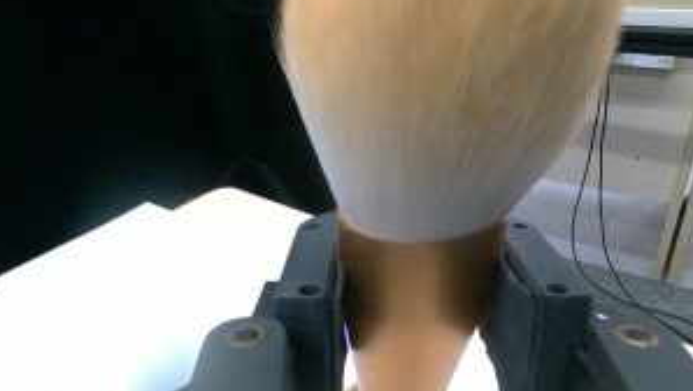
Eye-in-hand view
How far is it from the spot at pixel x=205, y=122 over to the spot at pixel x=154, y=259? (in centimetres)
100.9

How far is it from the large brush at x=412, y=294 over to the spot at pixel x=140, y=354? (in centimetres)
33.9

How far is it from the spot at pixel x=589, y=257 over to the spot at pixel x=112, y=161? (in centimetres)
134.7

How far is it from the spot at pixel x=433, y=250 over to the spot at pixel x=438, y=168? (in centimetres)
1.7

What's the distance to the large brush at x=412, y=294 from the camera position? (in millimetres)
84

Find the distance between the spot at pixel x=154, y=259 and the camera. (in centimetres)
47.5

